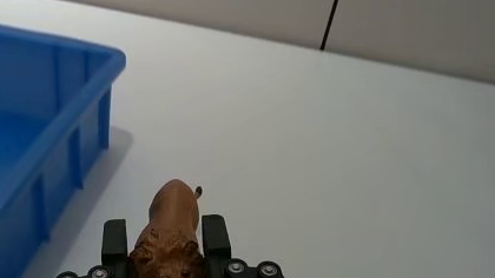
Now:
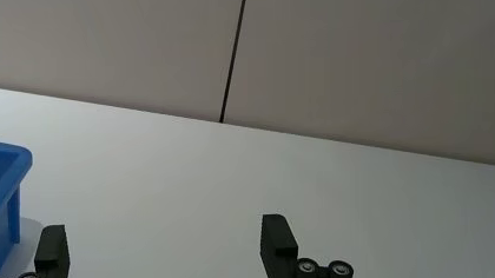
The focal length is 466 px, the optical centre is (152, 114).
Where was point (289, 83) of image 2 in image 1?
[411, 9]
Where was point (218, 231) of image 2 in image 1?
[318, 159]
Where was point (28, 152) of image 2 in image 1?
[122, 53]
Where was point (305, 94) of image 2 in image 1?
[429, 24]
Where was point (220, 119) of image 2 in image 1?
[322, 46]
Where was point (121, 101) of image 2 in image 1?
[217, 24]
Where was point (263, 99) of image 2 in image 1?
[377, 27]
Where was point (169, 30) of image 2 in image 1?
out of view
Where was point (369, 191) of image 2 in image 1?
out of view
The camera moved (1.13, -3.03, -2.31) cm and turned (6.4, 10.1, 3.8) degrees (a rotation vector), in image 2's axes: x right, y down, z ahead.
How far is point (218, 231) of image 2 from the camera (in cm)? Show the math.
Match in image 1: (318, 159)
Lens distortion: small
With the camera's turn undone = (318, 159) rotated by (-6.4, -10.1, -3.8) degrees = (236, 201)
Shift in y = 201 - 231 = -30 px
Pixels from centre = 201 - 114 = 87 px
Depth = (focal length × move down - pixels from centre × move ahead) / shift = (466 × (-3.03) - 87 × (-2.31)) / (-30) = (-1411.98 - (-200.97)) / (-30) = -1211.01 / (-30) = 40.4 cm
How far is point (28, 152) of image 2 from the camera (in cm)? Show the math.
Match in image 1: (122, 53)
Lens distortion: small
With the camera's turn undone = (122, 53) rotated by (-6.4, -10.1, -3.8) degrees = (36, 109)
Shift in y = 109 - 152 = -43 px
Pixels from centre = 109 - 114 = -5 px
Depth = (focal length × move down - pixels from centre × move ahead) / shift = (466 × (-3.03) - (-5) × (-2.31)) / (-43) = (-1411.98 - 11.55) / (-43) = -1423.53 / (-43) = 33.1 cm
